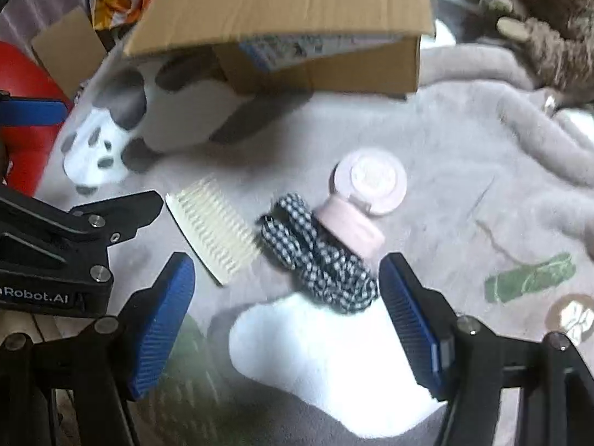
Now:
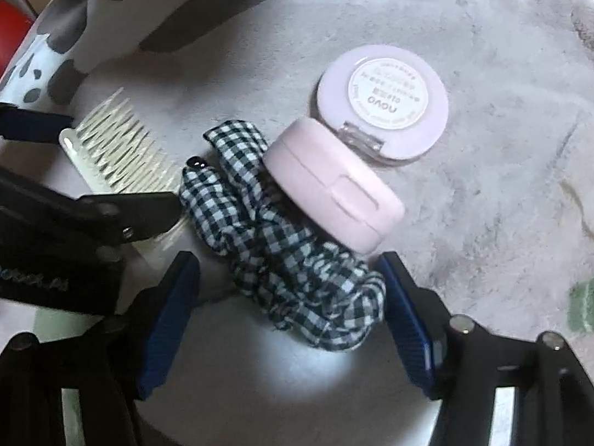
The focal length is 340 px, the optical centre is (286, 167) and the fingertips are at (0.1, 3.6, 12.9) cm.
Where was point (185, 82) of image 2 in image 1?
[247, 166]
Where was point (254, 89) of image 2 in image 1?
[296, 174]
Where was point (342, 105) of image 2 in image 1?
[348, 185]
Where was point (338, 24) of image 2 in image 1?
[343, 135]
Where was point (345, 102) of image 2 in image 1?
[350, 183]
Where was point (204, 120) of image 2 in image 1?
[265, 191]
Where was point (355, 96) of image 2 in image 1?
[355, 180]
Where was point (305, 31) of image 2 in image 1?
[324, 139]
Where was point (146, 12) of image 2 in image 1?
[205, 109]
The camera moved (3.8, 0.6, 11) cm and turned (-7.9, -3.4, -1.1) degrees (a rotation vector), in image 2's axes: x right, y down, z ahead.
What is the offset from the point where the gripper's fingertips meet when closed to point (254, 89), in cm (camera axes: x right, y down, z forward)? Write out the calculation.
Match in image 1: (296, 174)
Lens distortion: small
With the camera's turn undone = (296, 174) rotated by (7.9, 3.4, 1.1) degrees = (317, 127)
Parallax in x = 317 - 254 = 63 px
Pixels from centre = 317 - 286 = 31 px
Depth = (focal length * move right - pixels from centre * move ahead) / parallax = (340 * 3.8 - 31 * 11) / 63 = (1292 - 341) / 63 = 951 / 63 = 15.1 cm
Right of the camera = (x - centre x) * depth / focal length = (254 - 286) * 15.1 / 340 = -1.4 cm
Down from the camera = (y - centre y) * depth / focal length = (89 - 167) * 15.1 / 340 = -3.5 cm
Offset = (right, down, depth) - fingertips = (-1.4, -3.5, 15.1) - (0.1, 3.6, 12.9) = (-1.5, -7.1, 2.2) cm
Between the fingers? no
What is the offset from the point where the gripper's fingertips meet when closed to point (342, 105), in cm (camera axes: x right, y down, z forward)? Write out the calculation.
Match in image 1: (348, 185)
Lens distortion: too large to triangulate
Depth by eye ~ 13.9 cm
Right of the camera = (x - centre x) * depth / focal length = (342 - 286) * 13.9 / 340 = 2.3 cm
Down from the camera = (y - centre y) * depth / focal length = (105 - 167) * 13.9 / 340 = -2.5 cm
Offset = (right, down, depth) - fingertips = (2.3, -2.5, 13.9) - (0.1, 3.6, 12.9) = (2.2, -6.1, 1.0) cm
Between the fingers? no
